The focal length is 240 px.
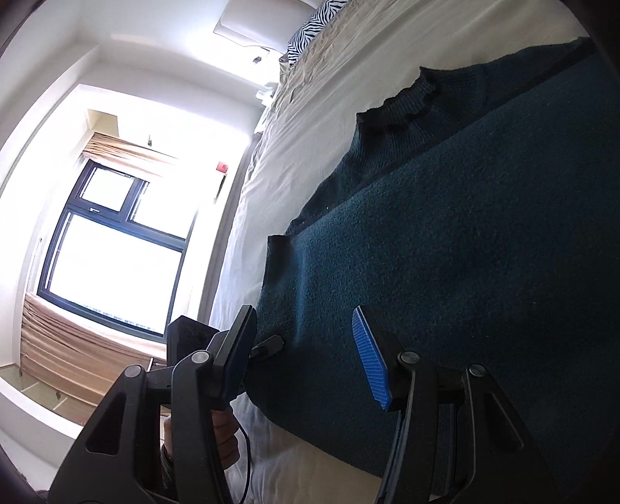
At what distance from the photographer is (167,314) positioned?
200.3cm

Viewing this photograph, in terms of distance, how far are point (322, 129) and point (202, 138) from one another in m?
1.98

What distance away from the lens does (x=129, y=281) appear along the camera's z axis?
1.89 m

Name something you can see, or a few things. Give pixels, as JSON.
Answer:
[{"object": "bright window", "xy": [116, 252]}, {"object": "sweater", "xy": [465, 232]}]

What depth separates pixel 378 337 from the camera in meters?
0.08

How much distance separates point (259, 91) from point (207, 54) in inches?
22.74

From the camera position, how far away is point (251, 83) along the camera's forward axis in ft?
5.34

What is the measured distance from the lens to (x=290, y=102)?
2.304 feet

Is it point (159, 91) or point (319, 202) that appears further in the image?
point (159, 91)

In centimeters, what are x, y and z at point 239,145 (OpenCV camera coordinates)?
(-56.0, -86.4, 186.1)

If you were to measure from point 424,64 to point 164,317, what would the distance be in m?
2.54

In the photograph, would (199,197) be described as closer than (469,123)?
No

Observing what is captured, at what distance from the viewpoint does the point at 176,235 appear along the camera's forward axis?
7.287 feet

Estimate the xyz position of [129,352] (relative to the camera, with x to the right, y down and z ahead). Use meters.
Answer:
(-1.507, 0.902, 1.495)

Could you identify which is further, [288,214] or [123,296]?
[123,296]

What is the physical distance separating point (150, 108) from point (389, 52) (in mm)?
2070

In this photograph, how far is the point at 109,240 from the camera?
182.3 centimetres

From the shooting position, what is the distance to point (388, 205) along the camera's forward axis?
16.4 centimetres
